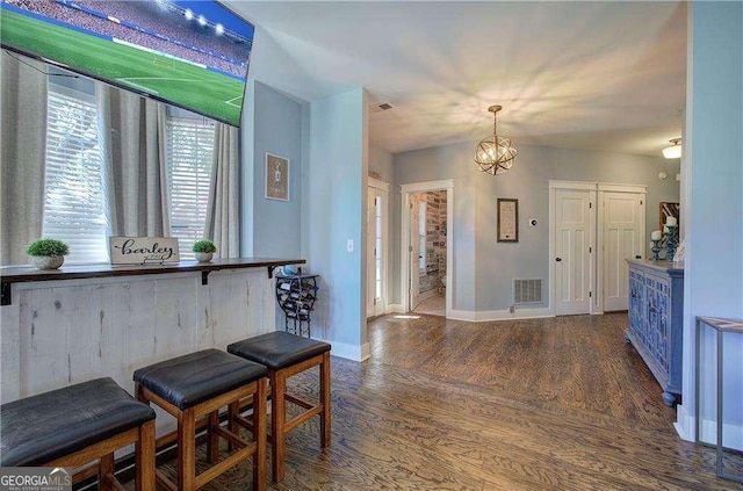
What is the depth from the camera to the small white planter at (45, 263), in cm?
118.5
